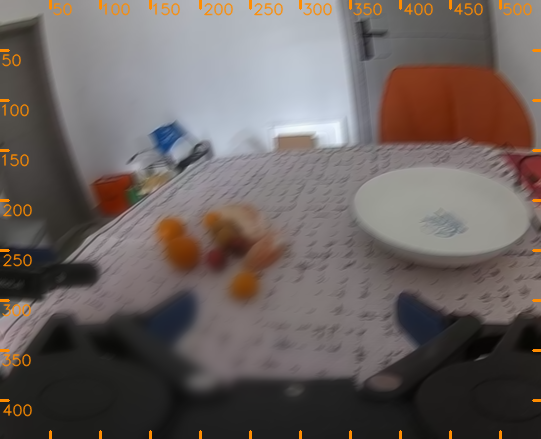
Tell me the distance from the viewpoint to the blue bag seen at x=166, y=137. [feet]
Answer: Roughly 6.4 feet from the viewpoint.
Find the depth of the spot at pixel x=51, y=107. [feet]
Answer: Maybe 6.8 feet.
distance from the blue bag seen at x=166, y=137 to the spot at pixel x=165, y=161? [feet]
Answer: roughly 0.6 feet
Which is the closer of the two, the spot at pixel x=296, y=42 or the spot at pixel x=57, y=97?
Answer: It's the spot at pixel x=296, y=42.
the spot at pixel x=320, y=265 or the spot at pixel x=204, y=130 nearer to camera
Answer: I'd say the spot at pixel x=320, y=265.
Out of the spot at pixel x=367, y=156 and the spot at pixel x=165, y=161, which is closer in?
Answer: the spot at pixel x=367, y=156
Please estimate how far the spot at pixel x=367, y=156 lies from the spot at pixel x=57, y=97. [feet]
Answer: Just about 9.6 feet.
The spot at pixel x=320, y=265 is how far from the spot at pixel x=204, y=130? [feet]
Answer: They're about 6.4 feet apart.
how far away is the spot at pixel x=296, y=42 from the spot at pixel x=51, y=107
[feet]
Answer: They're about 7.0 feet apart.
